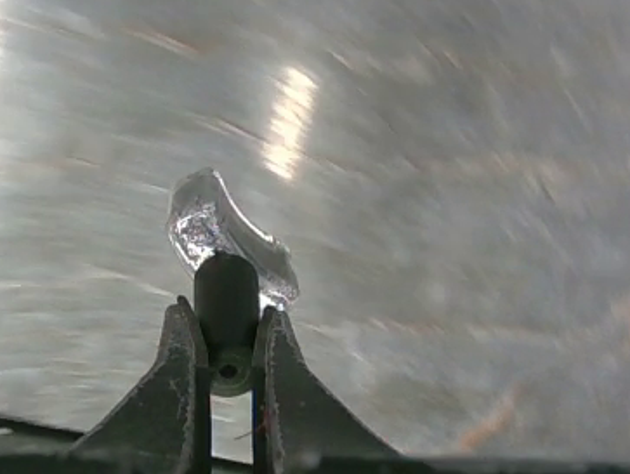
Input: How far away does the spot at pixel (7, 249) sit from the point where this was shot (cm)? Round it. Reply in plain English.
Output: From where the picture was taken, the spot at pixel (7, 249) is about 25 cm away.
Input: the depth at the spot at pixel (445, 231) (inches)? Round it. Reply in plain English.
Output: The spot at pixel (445, 231) is at a depth of 11 in.
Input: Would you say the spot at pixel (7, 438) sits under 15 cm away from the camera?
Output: no
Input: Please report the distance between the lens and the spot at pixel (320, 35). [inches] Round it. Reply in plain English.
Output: In this image, the depth of the spot at pixel (320, 35) is roughly 10 in.
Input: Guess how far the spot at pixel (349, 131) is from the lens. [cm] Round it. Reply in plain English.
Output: Relative to the camera, the spot at pixel (349, 131) sits at a depth of 26 cm.
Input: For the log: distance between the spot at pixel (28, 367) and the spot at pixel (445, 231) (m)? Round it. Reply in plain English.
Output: Straight-line distance, the spot at pixel (28, 367) to the spot at pixel (445, 231): 0.18 m.
